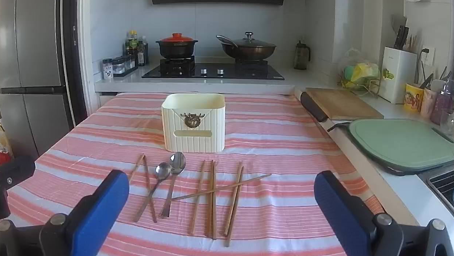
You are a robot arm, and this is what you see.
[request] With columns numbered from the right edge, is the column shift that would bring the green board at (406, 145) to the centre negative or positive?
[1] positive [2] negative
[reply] 1
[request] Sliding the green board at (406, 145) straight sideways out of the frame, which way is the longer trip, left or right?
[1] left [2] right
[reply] 1
